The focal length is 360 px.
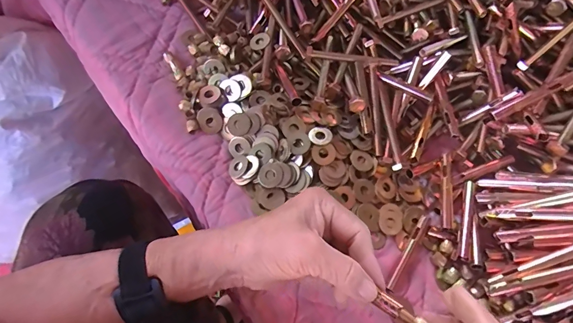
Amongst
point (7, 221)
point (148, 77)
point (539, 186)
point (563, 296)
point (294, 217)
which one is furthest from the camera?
point (7, 221)

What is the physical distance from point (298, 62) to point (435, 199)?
0.729ft

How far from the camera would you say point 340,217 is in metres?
0.27

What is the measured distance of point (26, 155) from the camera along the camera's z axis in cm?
56.9

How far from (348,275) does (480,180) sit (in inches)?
9.18

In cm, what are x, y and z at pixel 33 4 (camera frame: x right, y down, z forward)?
(-35.0, -21.7, 49.8)

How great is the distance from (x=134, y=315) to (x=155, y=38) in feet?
1.02

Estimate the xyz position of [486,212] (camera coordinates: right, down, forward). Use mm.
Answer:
(204, 52, 367)

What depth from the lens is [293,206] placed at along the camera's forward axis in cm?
26.7

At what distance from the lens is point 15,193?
607 mm

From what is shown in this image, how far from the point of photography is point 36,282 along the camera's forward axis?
26.1cm

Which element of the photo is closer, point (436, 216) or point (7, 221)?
point (436, 216)

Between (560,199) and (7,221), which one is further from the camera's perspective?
(7,221)

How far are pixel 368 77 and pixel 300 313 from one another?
0.25 metres

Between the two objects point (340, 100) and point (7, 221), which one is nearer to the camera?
point (340, 100)

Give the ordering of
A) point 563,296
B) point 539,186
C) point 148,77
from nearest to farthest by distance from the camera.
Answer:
point 563,296
point 539,186
point 148,77

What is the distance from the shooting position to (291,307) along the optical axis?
32.7 cm

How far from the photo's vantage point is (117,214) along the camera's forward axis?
0.33 meters

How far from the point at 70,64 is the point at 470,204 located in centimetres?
59.3

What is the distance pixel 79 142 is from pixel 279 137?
0.43m

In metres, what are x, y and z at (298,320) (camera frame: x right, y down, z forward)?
(0.011, 0.143, 0.325)

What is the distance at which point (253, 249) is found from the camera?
0.25m

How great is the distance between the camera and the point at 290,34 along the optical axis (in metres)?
0.43
